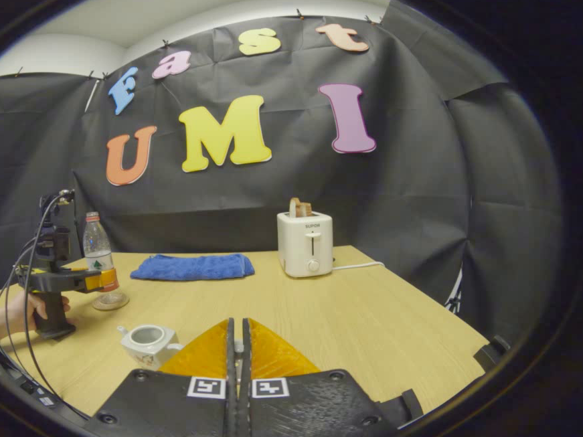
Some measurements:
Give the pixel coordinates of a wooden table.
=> (367, 328)
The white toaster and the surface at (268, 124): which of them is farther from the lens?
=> The surface at (268, 124)
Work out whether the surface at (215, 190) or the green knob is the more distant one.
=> Not visible
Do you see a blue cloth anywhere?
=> Yes
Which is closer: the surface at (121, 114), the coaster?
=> The coaster
